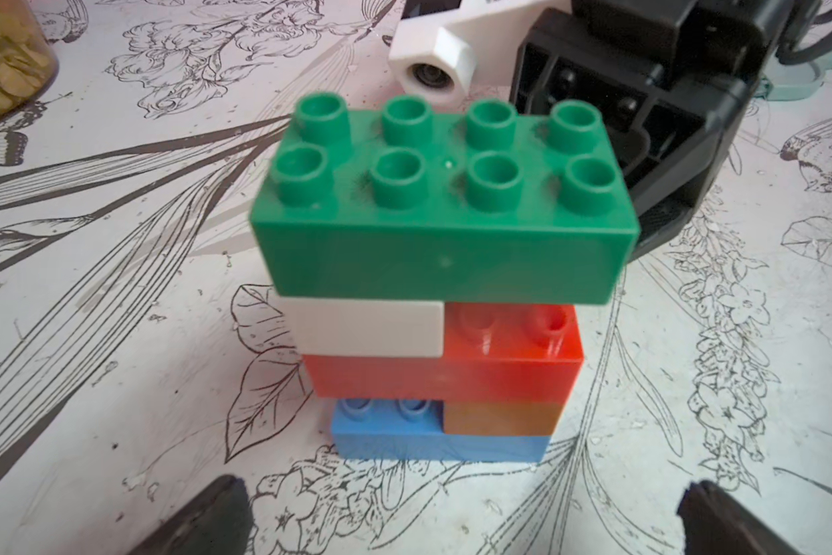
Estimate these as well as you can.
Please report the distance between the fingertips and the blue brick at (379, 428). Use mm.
Close to 39 millimeters.
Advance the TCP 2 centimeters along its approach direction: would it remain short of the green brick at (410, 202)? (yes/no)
No.
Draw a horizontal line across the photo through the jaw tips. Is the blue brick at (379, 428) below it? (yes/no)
No.
